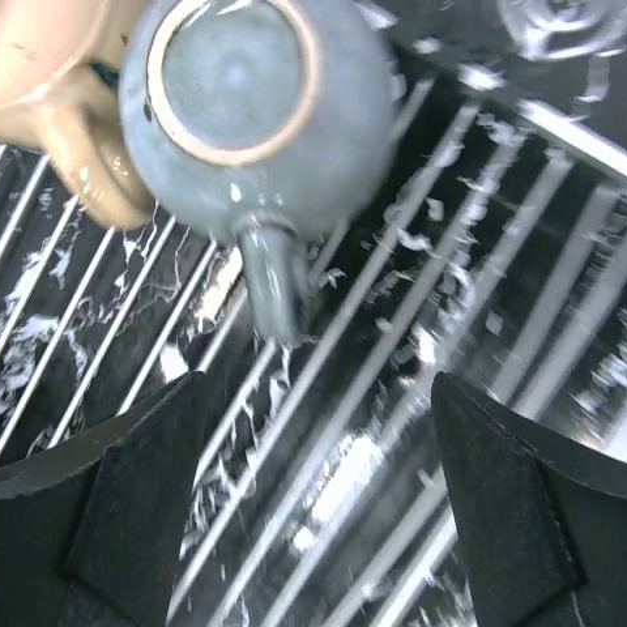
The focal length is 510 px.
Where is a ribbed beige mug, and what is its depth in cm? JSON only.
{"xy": [3, 65], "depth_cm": 16.5}
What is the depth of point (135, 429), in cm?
10.0
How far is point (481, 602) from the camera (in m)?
0.10
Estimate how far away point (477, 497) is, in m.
0.11
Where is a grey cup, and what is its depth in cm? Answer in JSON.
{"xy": [256, 101], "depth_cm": 15.2}
